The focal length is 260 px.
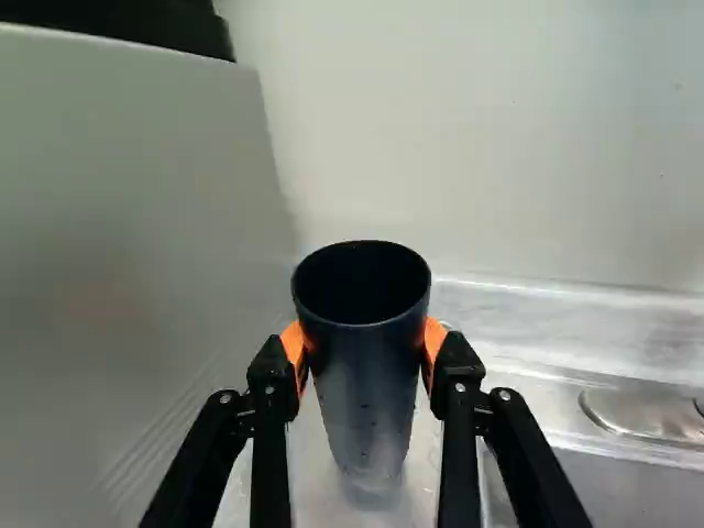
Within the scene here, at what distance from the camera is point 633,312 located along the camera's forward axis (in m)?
0.300

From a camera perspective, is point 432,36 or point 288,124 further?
point 288,124

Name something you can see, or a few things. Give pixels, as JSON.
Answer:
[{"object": "dark cup", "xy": [367, 386]}]

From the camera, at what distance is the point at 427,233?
339mm

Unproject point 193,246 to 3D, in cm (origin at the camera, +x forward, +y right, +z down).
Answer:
(20.5, -13.2, -2.2)

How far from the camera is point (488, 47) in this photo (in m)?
0.242

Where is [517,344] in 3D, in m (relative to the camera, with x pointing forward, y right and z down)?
(0.346, 0.205, 0.092)

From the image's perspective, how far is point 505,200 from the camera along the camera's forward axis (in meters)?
0.299

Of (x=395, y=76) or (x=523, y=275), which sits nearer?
(x=395, y=76)

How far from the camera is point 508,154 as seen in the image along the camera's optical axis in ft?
0.911

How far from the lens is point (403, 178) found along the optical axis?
316 millimetres

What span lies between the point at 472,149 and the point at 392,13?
0.150 metres

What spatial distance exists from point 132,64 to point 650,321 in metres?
0.524

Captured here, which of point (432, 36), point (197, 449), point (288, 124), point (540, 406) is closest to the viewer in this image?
point (197, 449)

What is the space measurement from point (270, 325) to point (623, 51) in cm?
43.5

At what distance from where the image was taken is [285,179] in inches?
13.85

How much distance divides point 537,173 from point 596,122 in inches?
2.47

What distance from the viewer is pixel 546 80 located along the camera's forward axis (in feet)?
0.795
